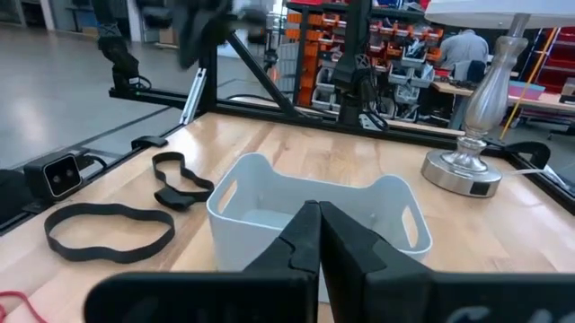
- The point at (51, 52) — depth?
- 469 centimeters
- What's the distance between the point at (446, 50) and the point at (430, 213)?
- 206 centimeters
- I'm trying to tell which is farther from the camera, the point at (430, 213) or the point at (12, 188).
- The point at (12, 188)
